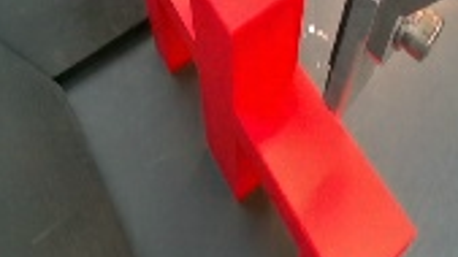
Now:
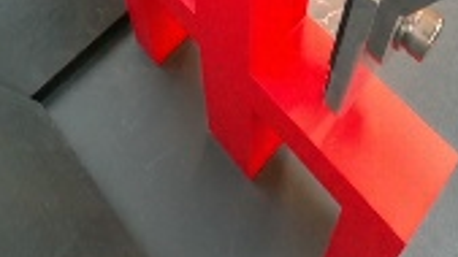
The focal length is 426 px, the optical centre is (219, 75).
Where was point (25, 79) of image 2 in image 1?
[50, 61]
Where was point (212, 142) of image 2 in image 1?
[209, 156]
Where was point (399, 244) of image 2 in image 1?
out of view
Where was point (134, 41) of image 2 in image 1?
[152, 46]
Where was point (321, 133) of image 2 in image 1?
[288, 180]
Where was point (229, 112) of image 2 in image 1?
[220, 135]
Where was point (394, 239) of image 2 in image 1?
out of view
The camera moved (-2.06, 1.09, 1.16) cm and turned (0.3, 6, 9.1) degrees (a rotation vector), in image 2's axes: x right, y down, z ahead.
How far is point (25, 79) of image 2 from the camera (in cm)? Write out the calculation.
In image 1: (50, 61)
Lens distortion: small
Without the rotation = (50, 61) rotated by (-0.3, -6, -9.1) degrees = (-4, 94)
Disparity in x = -4 - 25 = -29 px
Pixels from centre = -4 - 219 = -223 px
Depth = (focal length × move right - pixels from centre × move ahead) / disparity = (426 × (-2.06) - (-223) × 1.16) / (-29) = (-877.56 - (-258.68)) / (-29) = -618.88 / (-29) = 21.3 cm
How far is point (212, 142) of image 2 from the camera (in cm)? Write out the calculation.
In image 1: (209, 156)
Lens distortion: small, but non-square pixels can throw off triangulation
Estimated depth ≈ 21.5 cm
